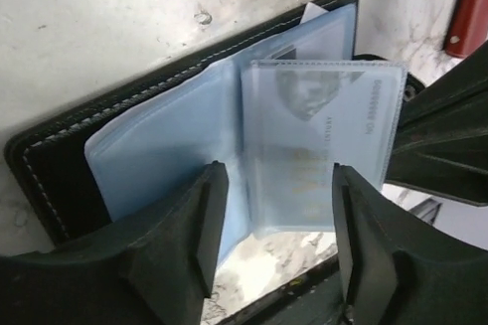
width of the white credit card at (315,113), in centimetres? Format: JSON

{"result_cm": 5.9}

how far away is the white credit card at (315,113) from the camera in this shot
Answer in centimetres. Format: JSON

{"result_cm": 14.6}

